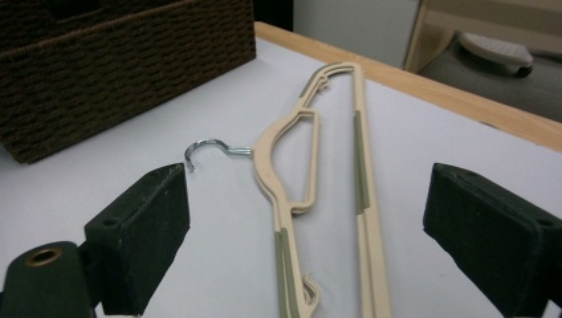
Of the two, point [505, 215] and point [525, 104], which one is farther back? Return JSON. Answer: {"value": "point [525, 104]"}
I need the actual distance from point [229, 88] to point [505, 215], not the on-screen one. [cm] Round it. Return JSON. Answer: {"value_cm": 42}
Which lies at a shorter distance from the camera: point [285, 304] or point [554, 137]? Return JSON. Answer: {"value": "point [285, 304]"}
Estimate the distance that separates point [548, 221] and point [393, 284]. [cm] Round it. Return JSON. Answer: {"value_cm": 19}
